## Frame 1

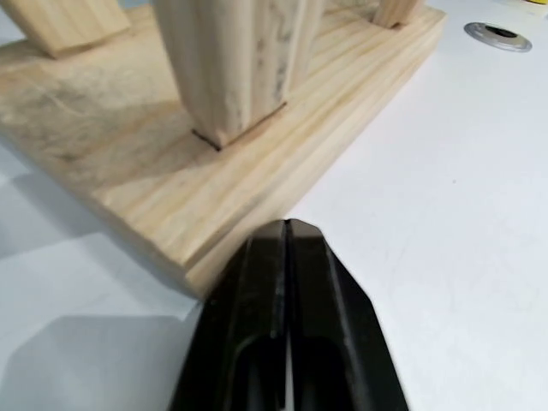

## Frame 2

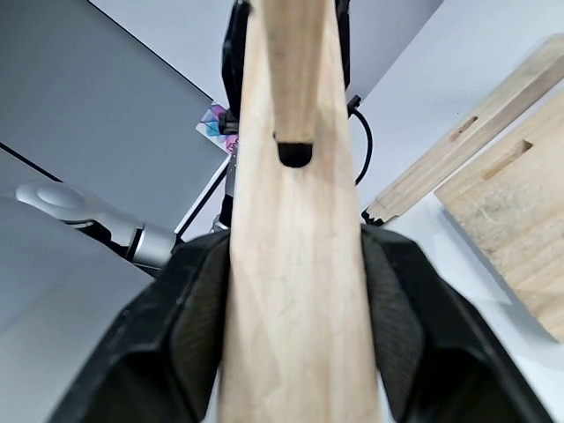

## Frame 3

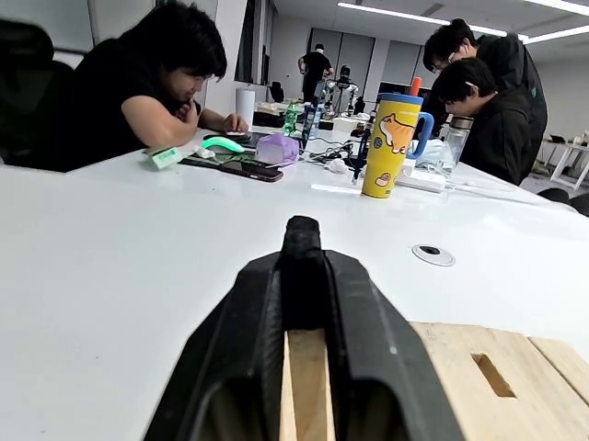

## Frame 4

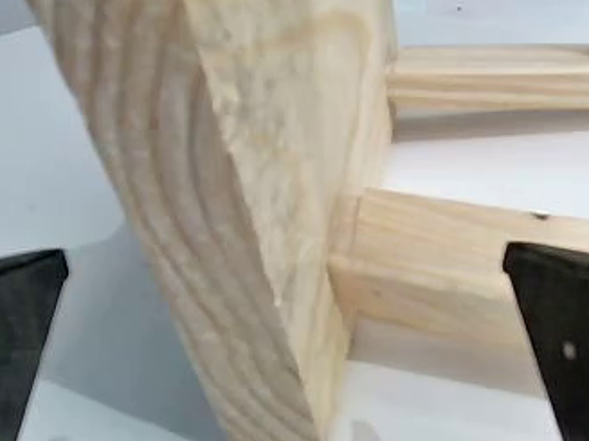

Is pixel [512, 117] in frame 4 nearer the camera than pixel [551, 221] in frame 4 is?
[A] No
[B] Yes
A

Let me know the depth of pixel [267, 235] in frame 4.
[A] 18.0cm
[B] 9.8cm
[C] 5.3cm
B

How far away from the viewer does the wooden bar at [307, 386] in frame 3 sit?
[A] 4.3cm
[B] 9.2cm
B

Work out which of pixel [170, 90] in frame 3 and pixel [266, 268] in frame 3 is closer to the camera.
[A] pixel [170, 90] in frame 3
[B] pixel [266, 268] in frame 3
B

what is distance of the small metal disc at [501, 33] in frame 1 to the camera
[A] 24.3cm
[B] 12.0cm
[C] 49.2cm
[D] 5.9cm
A

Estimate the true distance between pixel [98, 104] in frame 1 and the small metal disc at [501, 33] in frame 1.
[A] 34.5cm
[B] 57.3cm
A

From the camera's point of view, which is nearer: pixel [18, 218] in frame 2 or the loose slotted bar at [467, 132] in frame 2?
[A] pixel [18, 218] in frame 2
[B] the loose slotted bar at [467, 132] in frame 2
A

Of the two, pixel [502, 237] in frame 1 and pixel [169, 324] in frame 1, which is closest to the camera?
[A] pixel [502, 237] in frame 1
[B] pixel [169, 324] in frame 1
B

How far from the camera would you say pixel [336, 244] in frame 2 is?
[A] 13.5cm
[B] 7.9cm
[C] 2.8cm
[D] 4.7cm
B

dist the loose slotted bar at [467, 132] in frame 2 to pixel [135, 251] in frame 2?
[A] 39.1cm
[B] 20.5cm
A

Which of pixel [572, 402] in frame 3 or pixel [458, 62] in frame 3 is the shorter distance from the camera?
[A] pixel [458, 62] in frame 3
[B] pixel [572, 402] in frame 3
B

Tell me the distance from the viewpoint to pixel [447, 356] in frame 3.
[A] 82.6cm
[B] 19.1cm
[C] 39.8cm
B

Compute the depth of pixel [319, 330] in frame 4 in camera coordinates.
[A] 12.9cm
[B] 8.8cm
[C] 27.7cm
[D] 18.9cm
A

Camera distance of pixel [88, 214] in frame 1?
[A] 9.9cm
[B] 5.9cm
A

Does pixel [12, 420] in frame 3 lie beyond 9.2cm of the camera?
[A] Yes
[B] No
A

